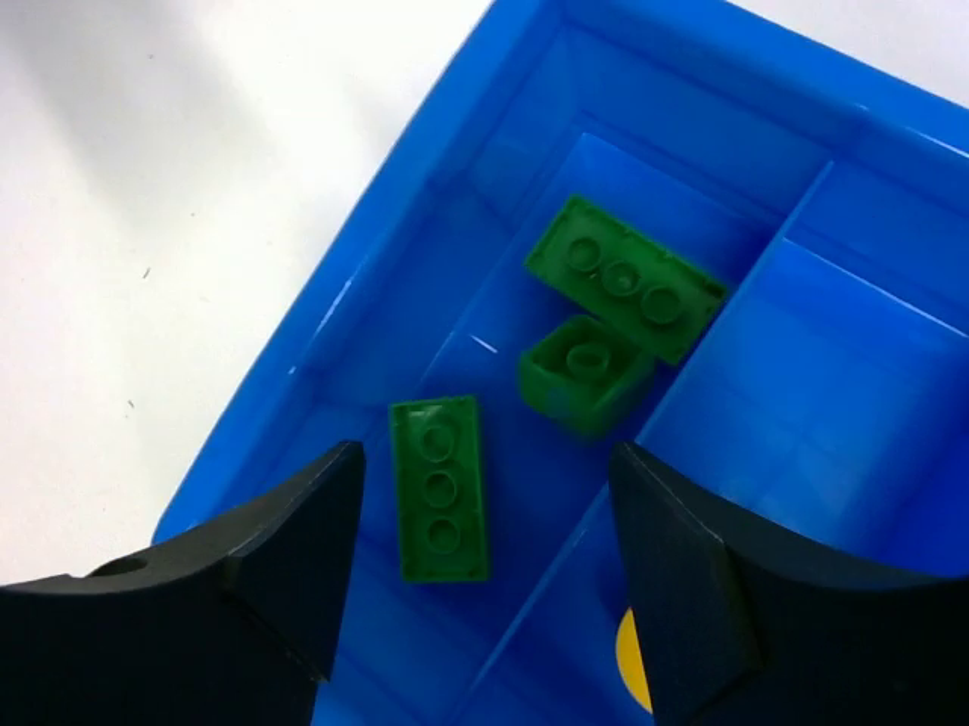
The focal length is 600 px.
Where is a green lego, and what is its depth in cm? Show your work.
Position in the image: (432, 431)
Endpoints: (433, 400), (447, 581)
Span in the image = √((447 - 433)² + (581 - 400)²) = 182 px
Physical span ≈ 6.2 cm
Distance = focal length × physical span / span in the image = 600 × 6.2 / 182 = 20.4 cm
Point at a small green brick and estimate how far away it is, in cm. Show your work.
Position in the image: (583, 377)
Endpoints: (536, 345), (631, 406)
Span in the image = √((631 - 536)² + (406 - 345)²) = 113 px
Physical span ≈ 3.8 cm
Distance = focal length × physical span / span in the image = 600 × 3.8 / 113 = 20.2 cm
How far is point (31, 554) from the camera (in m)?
0.266
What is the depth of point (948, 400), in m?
0.188
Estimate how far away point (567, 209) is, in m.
0.209
